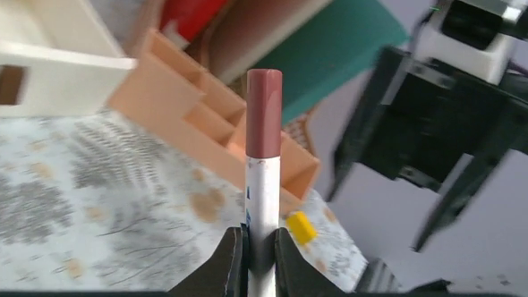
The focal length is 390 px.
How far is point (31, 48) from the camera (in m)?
0.306
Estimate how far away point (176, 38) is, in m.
0.495
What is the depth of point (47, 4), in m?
0.430
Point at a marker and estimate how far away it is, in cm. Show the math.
Location: (265, 80)
Edge pixels: (248, 225), (279, 226)
Apparent size = √((279 − 248)² + (226 − 225)²) = 31 px
True size ≈ 1.0 cm
Depth = focal length × true size / apparent size = 390 × 1.0 / 31 = 12.6 cm
